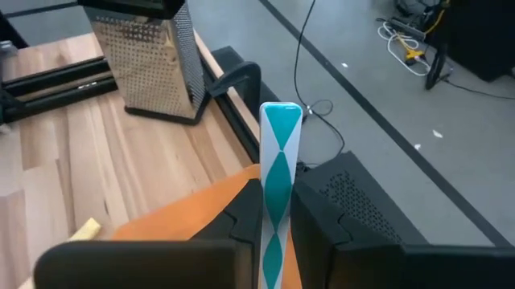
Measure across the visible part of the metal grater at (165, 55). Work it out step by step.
Physical size ≈ 12.3 cm
Endpoints: (110, 68), (196, 48)
Apparent size = √((196 − 110)² + (68 − 48)²) = 88 px
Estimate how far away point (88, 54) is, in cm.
49.9
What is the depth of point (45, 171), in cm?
36.4
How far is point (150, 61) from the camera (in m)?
0.34
